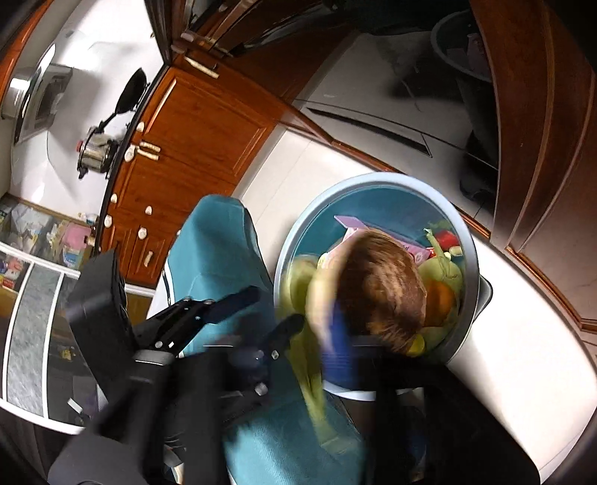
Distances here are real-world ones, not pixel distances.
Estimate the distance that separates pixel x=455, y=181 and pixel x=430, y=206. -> 7.0 in
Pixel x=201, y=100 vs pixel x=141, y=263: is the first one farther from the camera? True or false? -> false
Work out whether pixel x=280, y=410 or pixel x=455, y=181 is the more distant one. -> pixel x=455, y=181
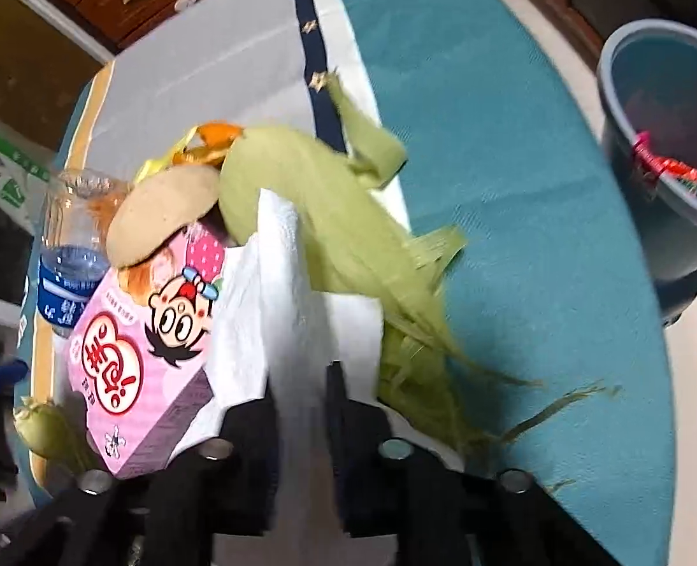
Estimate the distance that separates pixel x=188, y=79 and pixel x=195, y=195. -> 8.7 in
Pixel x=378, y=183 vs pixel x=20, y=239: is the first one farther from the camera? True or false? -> false
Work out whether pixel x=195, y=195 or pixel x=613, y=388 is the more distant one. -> pixel x=195, y=195
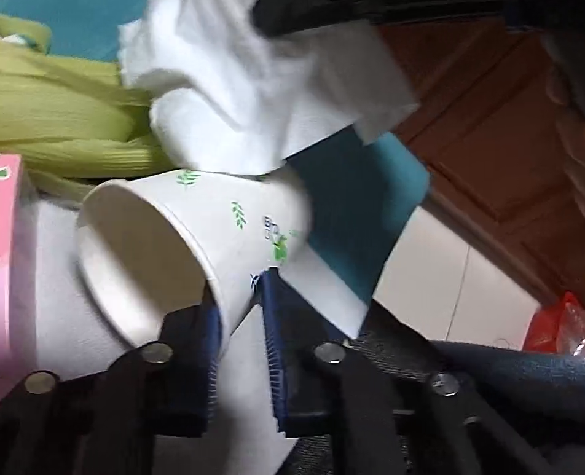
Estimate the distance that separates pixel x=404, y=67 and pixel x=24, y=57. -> 24.8 in
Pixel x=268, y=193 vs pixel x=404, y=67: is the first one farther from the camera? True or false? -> false
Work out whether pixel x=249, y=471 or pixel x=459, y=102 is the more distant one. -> pixel x=459, y=102
